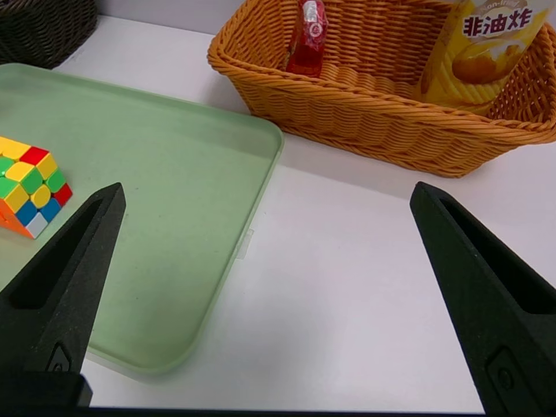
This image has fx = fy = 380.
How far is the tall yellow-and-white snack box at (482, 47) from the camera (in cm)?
29.3
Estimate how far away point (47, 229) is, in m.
0.33
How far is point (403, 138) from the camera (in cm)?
33.2
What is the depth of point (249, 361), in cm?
26.2
